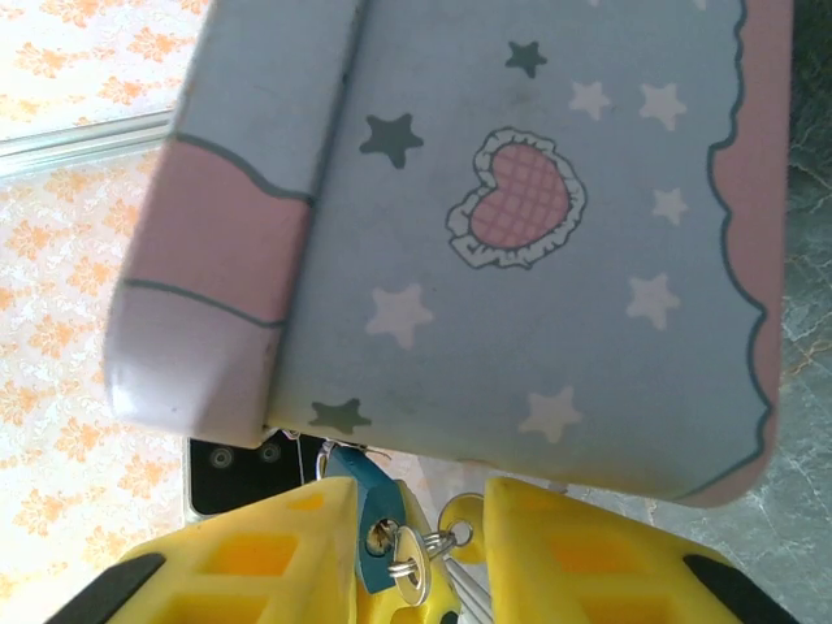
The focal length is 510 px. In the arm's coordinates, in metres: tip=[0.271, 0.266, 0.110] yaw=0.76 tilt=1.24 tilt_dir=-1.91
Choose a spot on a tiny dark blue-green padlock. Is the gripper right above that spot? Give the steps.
Tiny dark blue-green padlock: at (369, 510)
Going straight down, the gripper lands at: (811, 346)
Offset right in the picture ≈ -0.007 m
Offset up in the picture ≈ -0.019 m
Picture right, in the arm's axes = (cos(yaw), sin(yaw)) = (cos(0.76), sin(0.76)) = (0.725, 0.689)
Picture up, in the arm's axes = (-sin(yaw), cos(yaw)) = (-0.689, 0.725)
Move = offset right · picture right + offset up · picture up = -0.007 · (0.725, 0.689) + (-0.019) · (-0.689, 0.725) = (0.008, -0.019) m
New position = tip + move = (0.271, 0.266) + (0.008, -0.019) = (0.279, 0.247) m
Length of the move = √(0.008² + (-0.019)²) = 0.021 m
Lined up (within 0.02 m)? 0.021 ≥ 0.02, so no
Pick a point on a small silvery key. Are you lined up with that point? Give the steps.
Small silvery key: at (411, 583)
Going straight down, the gripper lands at: (811, 346)
Offset right in the picture ≈ 0.007 m, after correcting for the viewing angle (in raw pixels, the point is left of the landing spot)
Offset up in the picture ≈ -0.034 m
Picture right, in the arm's axes = (cos(yaw), sin(yaw)) = (cos(0.76), sin(0.76)) = (0.725, 0.689)
Picture up, in the arm's axes = (-sin(yaw), cos(yaw)) = (-0.689, 0.725)
Move = offset right · picture right + offset up · picture up = 0.007 · (0.725, 0.689) + (-0.034) · (-0.689, 0.725) = (0.029, -0.020) m
New position = tip + move = (0.271, 0.266) + (0.029, -0.020) = (0.300, 0.246) m
Length of the move = √(0.029² + (-0.020)²) = 0.035 m
Lined up (within 0.02 m)? 0.035 ≥ 0.02, so no
